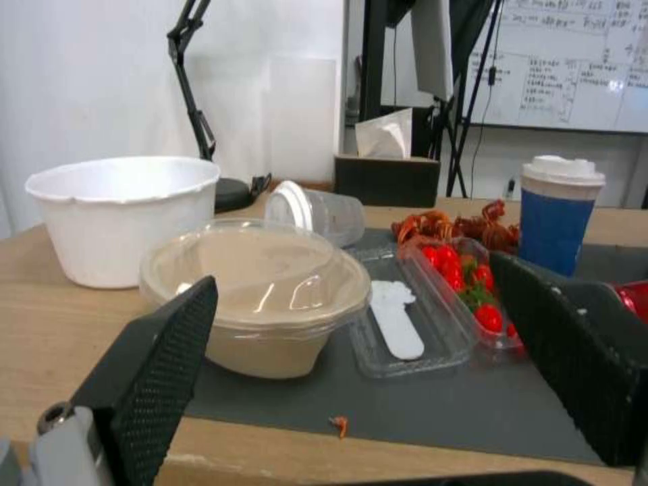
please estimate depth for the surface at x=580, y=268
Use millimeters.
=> 483
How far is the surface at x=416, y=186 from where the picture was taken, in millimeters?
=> 707
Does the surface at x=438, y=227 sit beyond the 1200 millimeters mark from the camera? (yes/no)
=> no
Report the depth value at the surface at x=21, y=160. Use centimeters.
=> 86.9
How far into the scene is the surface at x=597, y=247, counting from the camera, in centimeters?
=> 55.7
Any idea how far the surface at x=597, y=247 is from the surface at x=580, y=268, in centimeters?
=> 11.8
